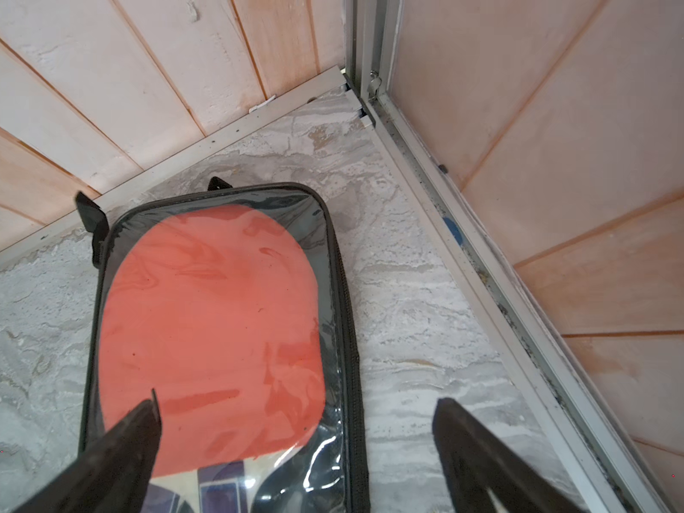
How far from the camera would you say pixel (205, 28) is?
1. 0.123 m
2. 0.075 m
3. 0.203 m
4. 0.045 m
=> 3
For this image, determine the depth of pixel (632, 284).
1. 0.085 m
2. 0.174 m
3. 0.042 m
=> 2
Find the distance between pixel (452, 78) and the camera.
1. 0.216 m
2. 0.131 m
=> 1
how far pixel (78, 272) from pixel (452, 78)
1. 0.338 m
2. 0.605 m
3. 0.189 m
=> 1
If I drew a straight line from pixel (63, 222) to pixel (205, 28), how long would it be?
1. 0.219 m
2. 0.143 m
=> 1
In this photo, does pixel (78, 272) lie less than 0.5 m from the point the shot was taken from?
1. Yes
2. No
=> 1
